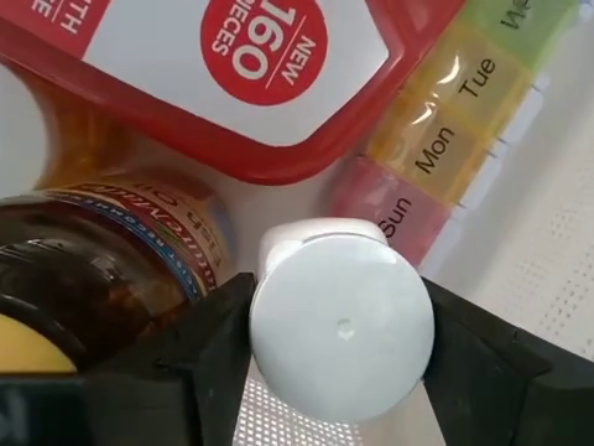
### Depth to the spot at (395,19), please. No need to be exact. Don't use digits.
One hundred millimetres

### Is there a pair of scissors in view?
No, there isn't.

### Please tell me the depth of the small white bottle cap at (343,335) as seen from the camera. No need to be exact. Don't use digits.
Eighty-one millimetres

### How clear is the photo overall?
The photo is a little soft, but the main objects and larger printed text are still easy to make out.

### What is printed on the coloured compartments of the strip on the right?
They have short day names such as Sun, Mon and Tue in dark letters.

